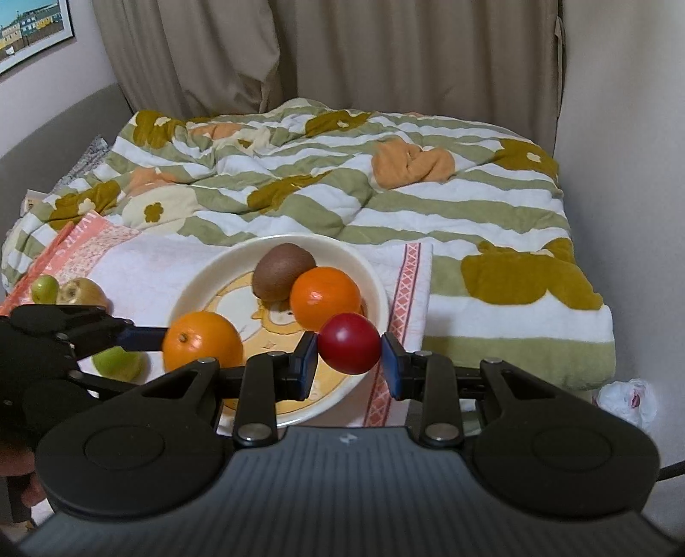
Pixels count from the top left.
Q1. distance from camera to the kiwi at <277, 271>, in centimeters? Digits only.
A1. 27.9

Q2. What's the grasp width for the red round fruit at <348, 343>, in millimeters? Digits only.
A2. 29

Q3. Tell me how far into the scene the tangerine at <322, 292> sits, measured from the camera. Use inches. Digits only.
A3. 9.7

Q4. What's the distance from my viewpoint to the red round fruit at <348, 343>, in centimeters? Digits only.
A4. 13.4

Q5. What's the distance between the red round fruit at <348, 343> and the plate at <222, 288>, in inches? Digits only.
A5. 8.6

